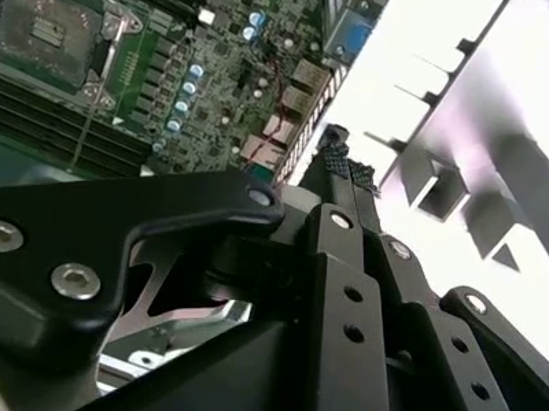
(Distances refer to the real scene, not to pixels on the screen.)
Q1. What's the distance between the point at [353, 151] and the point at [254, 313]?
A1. ~0.294 m

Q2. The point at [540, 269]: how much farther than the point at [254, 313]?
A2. 0.316 m, approximately.

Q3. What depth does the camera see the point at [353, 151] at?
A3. Roughly 0.391 m from the viewpoint.

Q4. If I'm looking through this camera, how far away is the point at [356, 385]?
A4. It's about 0.072 m away.

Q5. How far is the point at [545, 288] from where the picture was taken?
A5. Close to 0.441 m.

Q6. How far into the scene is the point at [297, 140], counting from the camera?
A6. The camera is 0.325 m from the point at [297, 140].

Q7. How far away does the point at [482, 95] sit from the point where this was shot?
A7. The point at [482, 95] sits about 0.358 m away.

